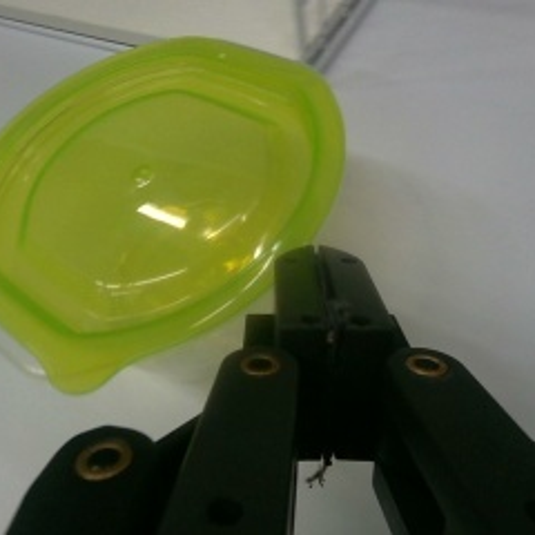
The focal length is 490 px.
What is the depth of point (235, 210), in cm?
13.0
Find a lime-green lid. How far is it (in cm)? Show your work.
Pixel: (157, 177)
Endpoints: (10, 332), (282, 60)
Span in pixels = sqrt((282 - 10)**2 + (332 - 60)**2) = 385 px
True span ~ 10.5 cm
Distance from the camera = focal length * true span / span in pixels = 490 * 10.5 / 385 = 13.4 cm
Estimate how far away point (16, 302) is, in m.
0.131
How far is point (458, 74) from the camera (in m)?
0.213
